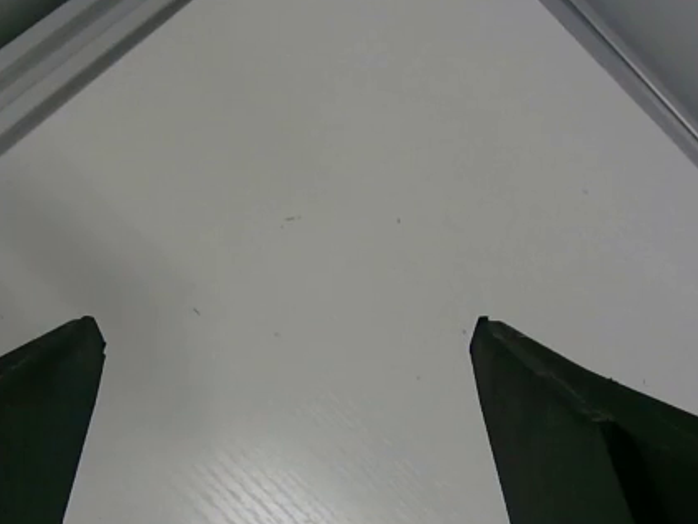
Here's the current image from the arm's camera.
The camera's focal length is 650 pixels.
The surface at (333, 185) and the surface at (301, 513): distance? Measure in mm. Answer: 174
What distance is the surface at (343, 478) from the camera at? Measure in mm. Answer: 335
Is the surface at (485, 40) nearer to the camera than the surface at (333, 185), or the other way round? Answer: surface at (333, 185)
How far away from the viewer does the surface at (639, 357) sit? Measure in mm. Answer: 417
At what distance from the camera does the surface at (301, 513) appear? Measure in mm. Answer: 324
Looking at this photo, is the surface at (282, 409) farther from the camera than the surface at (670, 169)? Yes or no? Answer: No
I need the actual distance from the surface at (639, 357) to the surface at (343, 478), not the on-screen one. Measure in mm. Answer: 209
